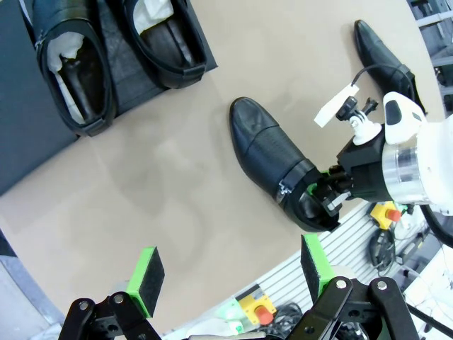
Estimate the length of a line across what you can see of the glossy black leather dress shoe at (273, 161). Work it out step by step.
Real size ~ 26.0 cm
Edge pixels: (230, 112), (332, 229)
Apparent size = sqrt((332 - 230)**2 + (229 - 112)**2) = 155 px
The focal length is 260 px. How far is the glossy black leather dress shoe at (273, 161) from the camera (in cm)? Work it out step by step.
Depth = focal length * real size / apparent size = 260 * 26.0 / 155 = 43.6 cm
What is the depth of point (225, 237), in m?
0.456
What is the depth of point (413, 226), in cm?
79.1
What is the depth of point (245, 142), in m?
0.408
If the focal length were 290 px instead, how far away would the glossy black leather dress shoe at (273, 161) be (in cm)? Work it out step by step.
Depth = focal length * real size / apparent size = 290 * 26.0 / 155 = 48.6 cm
